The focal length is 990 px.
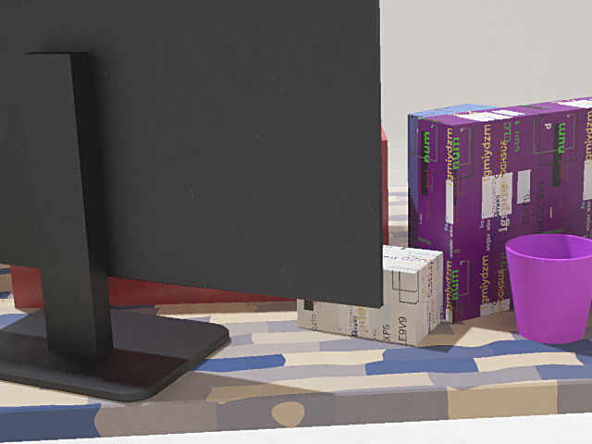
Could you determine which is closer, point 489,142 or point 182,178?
point 182,178

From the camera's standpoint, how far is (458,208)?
3.090ft

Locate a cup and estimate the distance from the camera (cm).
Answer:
[550,286], 88.8 cm

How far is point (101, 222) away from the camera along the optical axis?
34.61 inches

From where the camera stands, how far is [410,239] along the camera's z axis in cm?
117.7

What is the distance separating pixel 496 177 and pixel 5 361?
0.490m

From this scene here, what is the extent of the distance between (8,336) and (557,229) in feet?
1.819

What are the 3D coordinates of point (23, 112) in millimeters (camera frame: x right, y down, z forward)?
(-236, -95, 856)

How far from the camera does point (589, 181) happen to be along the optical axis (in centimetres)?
101.5

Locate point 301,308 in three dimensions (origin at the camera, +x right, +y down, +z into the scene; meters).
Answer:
(0.005, 0.085, 0.967)

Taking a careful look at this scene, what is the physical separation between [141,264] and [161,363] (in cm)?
9.0

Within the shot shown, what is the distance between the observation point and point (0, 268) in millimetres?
1202

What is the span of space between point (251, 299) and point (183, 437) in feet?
3.857

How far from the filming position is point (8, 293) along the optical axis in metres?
1.107

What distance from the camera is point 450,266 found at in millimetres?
956

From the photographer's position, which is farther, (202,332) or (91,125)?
(202,332)

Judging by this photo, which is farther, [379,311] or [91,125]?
[379,311]

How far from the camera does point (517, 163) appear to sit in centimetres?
96.4
